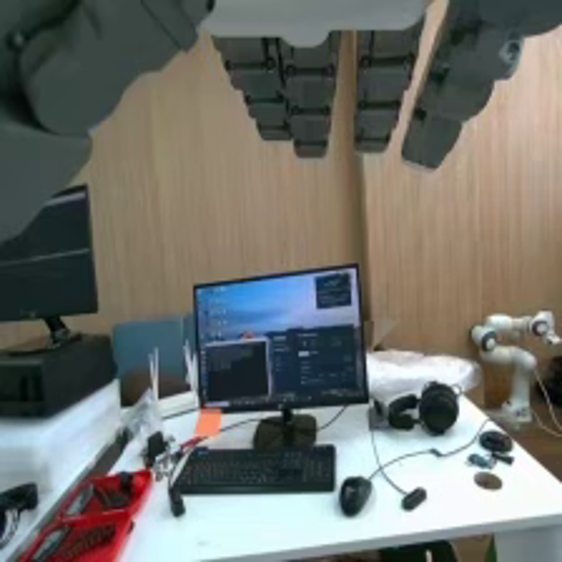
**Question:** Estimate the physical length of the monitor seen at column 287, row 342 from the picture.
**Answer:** Around 52.8 centimetres

